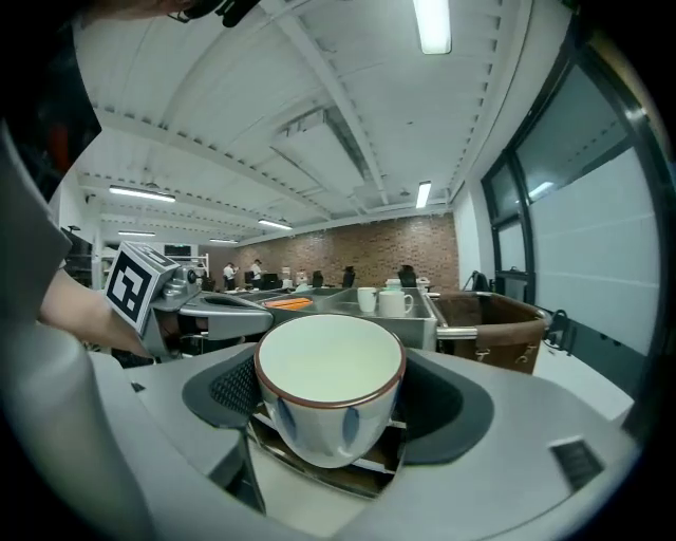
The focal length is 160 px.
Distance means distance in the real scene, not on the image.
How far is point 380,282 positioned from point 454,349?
13.718 ft

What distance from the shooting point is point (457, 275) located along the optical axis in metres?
3.461

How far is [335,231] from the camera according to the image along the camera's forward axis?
479.3cm

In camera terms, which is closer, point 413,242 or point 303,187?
point 303,187

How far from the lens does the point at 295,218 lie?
4.772m

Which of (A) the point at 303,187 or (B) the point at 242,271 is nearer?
(A) the point at 303,187

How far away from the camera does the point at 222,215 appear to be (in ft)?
13.435

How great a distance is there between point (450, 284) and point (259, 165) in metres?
4.897

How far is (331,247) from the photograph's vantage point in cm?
486.5

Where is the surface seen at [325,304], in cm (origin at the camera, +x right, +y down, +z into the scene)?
(-2.6, 12.7, 58.2)

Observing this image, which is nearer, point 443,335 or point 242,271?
point 443,335

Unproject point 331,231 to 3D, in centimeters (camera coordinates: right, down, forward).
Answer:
(-5.5, -119.2, 484.5)

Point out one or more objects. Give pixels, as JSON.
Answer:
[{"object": "cup", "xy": [330, 386]}]

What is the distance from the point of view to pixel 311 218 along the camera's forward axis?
4.850 metres

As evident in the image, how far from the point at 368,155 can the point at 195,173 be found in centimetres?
292.0

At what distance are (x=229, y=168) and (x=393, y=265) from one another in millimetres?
4135

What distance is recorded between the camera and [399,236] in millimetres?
4036

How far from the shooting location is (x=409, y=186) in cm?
313.4
